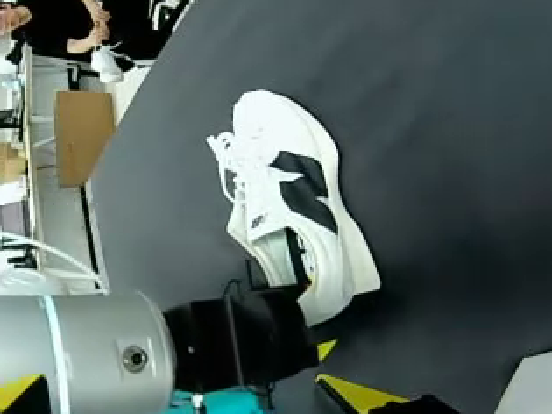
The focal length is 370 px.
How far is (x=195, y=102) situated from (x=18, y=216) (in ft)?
9.35

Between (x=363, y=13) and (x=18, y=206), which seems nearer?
(x=363, y=13)

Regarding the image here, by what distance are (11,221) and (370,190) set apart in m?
3.16

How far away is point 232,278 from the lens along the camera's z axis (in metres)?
0.57

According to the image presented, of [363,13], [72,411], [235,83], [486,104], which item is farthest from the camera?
[235,83]

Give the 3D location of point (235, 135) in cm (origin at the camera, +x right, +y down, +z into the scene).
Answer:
(-4.5, -8.3, 42.5)

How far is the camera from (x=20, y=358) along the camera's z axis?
0.15m

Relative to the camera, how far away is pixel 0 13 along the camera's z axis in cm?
126.6

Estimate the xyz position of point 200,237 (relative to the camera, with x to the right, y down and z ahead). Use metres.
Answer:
(-0.130, 0.053, 0.631)

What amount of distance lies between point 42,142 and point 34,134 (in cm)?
25.5

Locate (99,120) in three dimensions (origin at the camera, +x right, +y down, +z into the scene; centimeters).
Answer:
(-148.6, -78.5, 288.0)

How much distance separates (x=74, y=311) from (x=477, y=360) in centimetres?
34.8

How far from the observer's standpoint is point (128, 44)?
151.2 centimetres

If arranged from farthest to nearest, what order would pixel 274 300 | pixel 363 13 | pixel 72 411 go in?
pixel 363 13 → pixel 274 300 → pixel 72 411

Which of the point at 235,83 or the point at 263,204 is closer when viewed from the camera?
the point at 263,204

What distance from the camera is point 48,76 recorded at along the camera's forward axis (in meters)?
3.54

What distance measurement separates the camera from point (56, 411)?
16.1 cm

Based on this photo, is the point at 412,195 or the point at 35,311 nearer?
the point at 35,311

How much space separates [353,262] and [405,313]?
0.08 metres

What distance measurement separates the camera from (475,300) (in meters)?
0.30

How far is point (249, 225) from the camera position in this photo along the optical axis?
1.243ft

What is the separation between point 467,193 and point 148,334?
0.29 meters

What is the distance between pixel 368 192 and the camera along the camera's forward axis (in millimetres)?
395
